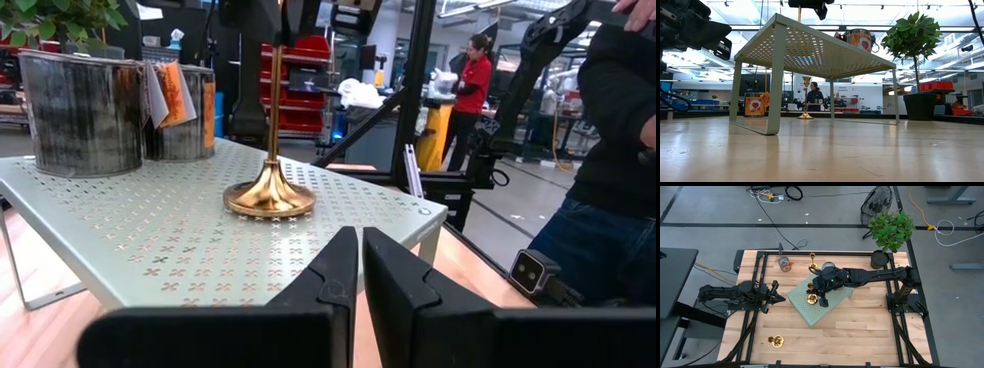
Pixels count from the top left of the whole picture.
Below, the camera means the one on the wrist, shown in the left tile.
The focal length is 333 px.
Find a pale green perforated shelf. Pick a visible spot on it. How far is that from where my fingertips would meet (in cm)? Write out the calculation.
Where the fingertips would meet: pixel (361, 244), depth ~ 11.0 cm
Pale green perforated shelf: pixel (154, 246), depth ~ 17.8 cm
Forward = object depth - fingertip depth = 17.8 - 11.0 = 6.8 cm
Right of the fingertips ~ -10.5 cm
Down from the fingertips ~ 1.3 cm
Distance = sqrt(forward**2 + right**2 + down**2) = sqrt(6.8**2 + (-10.5)**2 + 1.3**2) = 12.6 cm
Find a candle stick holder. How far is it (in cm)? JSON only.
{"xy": [270, 194], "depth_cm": 23.8}
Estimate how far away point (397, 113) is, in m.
0.886
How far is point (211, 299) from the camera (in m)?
0.140
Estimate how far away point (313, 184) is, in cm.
30.9
